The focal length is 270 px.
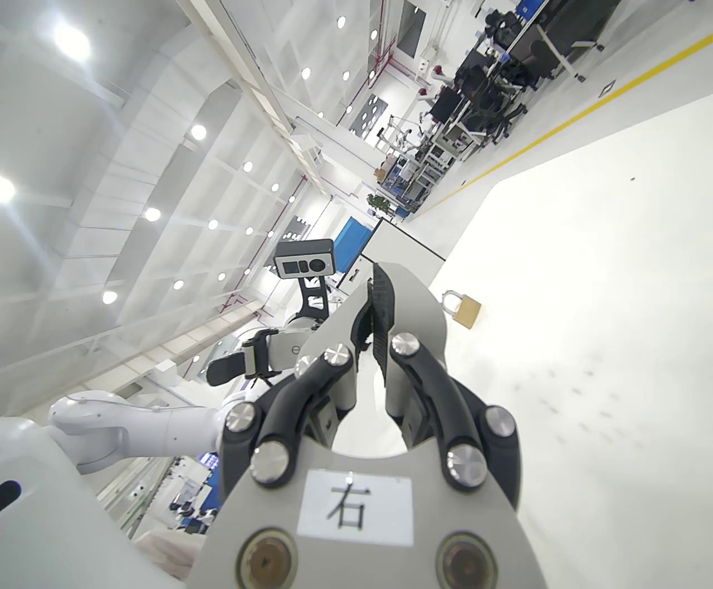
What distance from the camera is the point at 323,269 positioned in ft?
0.994

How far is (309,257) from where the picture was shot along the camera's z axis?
291 millimetres

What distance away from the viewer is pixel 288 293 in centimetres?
616.4

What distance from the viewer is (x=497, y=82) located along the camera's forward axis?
3.388m

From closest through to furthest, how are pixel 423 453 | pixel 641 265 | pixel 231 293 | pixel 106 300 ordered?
pixel 423 453 → pixel 641 265 → pixel 106 300 → pixel 231 293

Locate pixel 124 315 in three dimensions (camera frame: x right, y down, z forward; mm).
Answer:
(-3426, 546, 3807)

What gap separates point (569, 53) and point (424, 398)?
3570 mm

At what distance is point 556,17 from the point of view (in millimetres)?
1968

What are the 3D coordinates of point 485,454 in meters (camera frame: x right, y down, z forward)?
(0.031, 0.042, 0.061)

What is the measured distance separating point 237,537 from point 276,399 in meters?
0.031

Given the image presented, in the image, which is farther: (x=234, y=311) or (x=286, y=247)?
(x=234, y=311)

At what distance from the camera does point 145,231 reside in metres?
3.412

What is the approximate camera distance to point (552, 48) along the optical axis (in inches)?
84.72

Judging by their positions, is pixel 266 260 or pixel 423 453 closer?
pixel 423 453

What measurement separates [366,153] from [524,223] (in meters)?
5.058

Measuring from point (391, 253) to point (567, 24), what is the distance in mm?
2385

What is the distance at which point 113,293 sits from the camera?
3460mm

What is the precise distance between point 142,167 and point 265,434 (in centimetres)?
395.0

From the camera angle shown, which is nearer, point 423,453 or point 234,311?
point 423,453

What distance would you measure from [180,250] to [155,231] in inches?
26.16

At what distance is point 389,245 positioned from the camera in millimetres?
2429

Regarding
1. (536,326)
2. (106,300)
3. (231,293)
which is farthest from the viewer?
(231,293)

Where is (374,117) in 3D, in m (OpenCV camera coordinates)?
(0.451, -3.642, 5.979)
